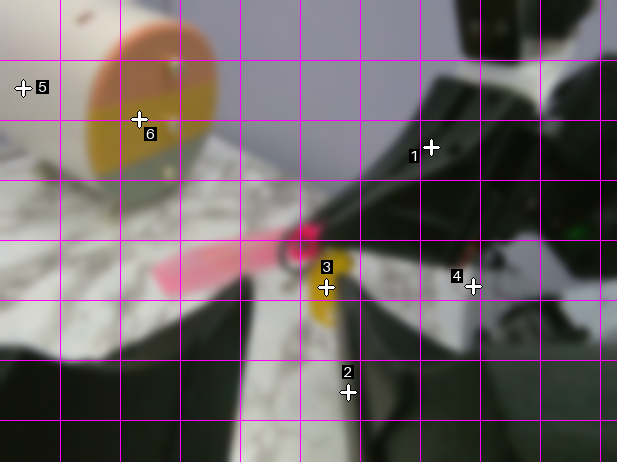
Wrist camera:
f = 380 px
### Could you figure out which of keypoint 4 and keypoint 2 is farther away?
Keypoint 4

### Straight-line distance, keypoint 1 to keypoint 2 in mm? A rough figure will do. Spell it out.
One hundred forty-nine millimetres

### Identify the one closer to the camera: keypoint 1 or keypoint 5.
Keypoint 1

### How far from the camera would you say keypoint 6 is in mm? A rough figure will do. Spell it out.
Four hundred forty-nine millimetres

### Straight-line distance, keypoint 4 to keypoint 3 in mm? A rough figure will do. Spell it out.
Five hundred thirty-six millimetres

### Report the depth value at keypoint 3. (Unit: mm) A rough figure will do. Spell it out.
Two hundred two millimetres

